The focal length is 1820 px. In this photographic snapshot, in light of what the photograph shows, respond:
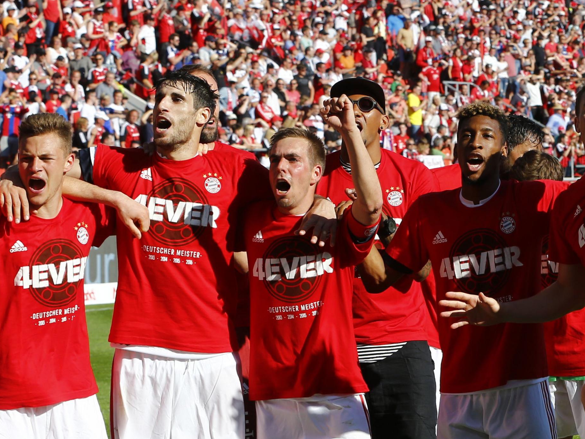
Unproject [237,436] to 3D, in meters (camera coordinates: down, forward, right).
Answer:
(1.14, 9.52, -0.29)

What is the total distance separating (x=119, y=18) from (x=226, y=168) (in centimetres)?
3126

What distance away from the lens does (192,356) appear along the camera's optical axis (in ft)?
31.2

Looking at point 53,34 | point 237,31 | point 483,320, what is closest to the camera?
point 483,320

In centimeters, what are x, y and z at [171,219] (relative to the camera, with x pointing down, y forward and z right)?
(0, 970, -65)

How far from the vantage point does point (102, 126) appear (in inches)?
1279

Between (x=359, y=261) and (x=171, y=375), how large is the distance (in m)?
1.17

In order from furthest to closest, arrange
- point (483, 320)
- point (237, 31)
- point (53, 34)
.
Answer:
1. point (237, 31)
2. point (53, 34)
3. point (483, 320)

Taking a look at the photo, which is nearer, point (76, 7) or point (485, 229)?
point (485, 229)

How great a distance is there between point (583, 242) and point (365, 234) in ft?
3.49

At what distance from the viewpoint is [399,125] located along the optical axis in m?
43.5

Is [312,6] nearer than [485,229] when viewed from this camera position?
No

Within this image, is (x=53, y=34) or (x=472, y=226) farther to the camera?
(x=53, y=34)

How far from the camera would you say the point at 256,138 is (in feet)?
120

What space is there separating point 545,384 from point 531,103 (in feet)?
138

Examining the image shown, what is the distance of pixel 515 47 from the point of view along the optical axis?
183 feet

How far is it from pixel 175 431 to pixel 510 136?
3.84 m

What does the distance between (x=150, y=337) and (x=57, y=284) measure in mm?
583

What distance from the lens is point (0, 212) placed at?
9.19 m

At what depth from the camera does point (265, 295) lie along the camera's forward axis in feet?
30.4

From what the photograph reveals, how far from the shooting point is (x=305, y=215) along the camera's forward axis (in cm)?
938

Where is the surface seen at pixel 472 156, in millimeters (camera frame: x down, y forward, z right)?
(-330, 9521, 943)

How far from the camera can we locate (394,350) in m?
10.2
